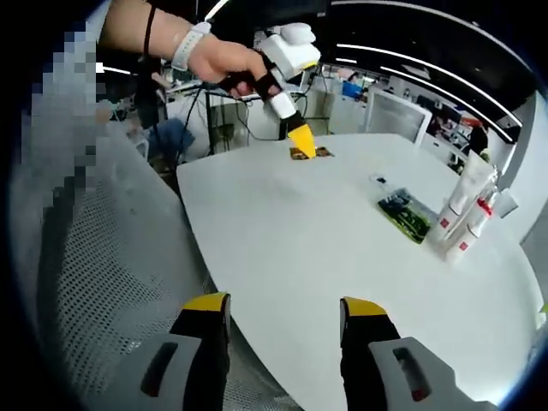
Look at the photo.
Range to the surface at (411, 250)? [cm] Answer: 24.1 centimetres
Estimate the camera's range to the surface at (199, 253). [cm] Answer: 23.0 centimetres
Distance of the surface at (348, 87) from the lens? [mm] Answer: 2171 millimetres
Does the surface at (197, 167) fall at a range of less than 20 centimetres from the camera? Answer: Nope
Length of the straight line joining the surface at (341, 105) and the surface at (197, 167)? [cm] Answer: 272.9 centimetres
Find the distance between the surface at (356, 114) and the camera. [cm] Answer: 216.6 centimetres
